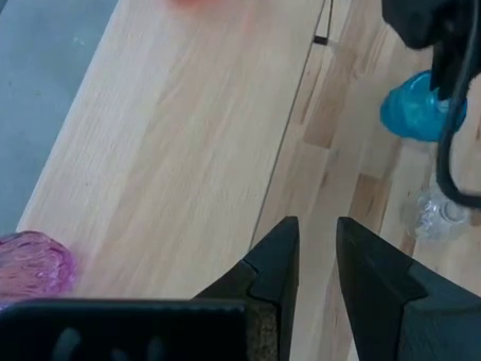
Input: Based on this wrist cam shot, is the pink vase @ [18, 269] left of where the TCP is now?
Output: yes
Input: Would the hand remain short of the pink vase @ [18, 269] following a 20 centimeters forward move along its axis?
Output: no
